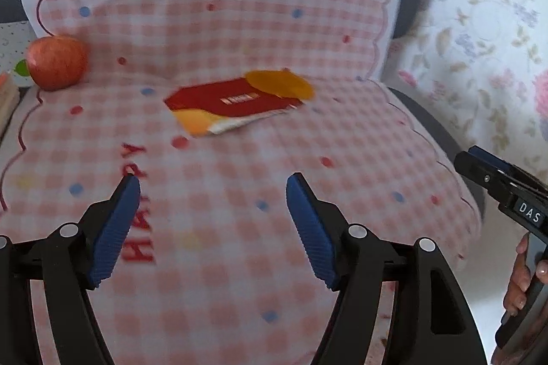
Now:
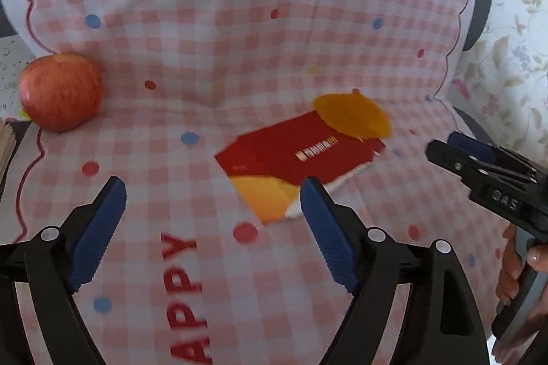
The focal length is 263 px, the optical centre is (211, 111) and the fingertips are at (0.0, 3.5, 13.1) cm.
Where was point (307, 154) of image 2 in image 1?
[231, 100]
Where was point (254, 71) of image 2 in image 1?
[198, 50]
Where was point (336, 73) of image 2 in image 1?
[266, 54]
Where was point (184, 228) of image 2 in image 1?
[138, 140]
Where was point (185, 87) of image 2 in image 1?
[147, 62]
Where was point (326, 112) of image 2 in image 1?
[252, 78]
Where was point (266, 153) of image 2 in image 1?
[200, 98]
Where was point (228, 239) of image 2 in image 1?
[167, 145]
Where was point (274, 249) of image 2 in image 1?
[199, 151]
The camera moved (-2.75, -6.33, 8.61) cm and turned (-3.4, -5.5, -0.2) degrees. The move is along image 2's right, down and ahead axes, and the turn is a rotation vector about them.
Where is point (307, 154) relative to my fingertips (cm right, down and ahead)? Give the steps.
Same point in image 1: (231, 100)
Lens distortion: small
Corrected for the turn = (231, 100) rotated by (3.4, 5.5, 0.2) degrees = (257, 84)
Shift in y = 84 − 154 = -70 px
Pixels from centre = 84 − 111 = -27 px
Depth = (focal length × move down − pixels from centre × move ahead) ÷ shift = (263 × (-6.33) − (-27) × 8.61) ÷ (-70) = (-1664.79 − (-232.47)) ÷ (-70) = -1432.32 ÷ (-70) = 20.5 cm
Right of the camera ≈ 7.9 cm
Down from the camera ≈ 3.5 cm
Offset = (right, down, depth) − fingertips = (7.9, 3.5, 20.5) − (0.0, 3.5, 13.1) = (7.9, 0.0, 7.4) cm
Is that point where the fingertips would close? no
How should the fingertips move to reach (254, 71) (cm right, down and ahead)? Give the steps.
Same point in image 1: (198, 50)
Lens distortion: small
Corrected for the turn = (198, 50) rotated by (3.4, 5.5, 0.2) degrees = (224, 33)
Shift in y = 33 − 71 = -38 px
Pixels from centre = 33 − 111 = -78 px
Depth = (focal length × move down − pixels from centre × move ahead) ÷ shift = (263 × (-6.33) − (-78) × 8.61) ÷ (-38) = (-1664.79 − (-671.58)) ÷ (-38) = -993.21 ÷ (-38) = 26.1 cm
Right of the camera ≈ 4.4 cm
Down from the camera ≈ -4.1 cm
Offset = (right, down, depth) − fingertips = (4.4, -4.1, 26.1) − (0.0, 3.5, 13.1) = (4.4, -7.6, 13.0) cm
Is that point where the fingertips would close? no
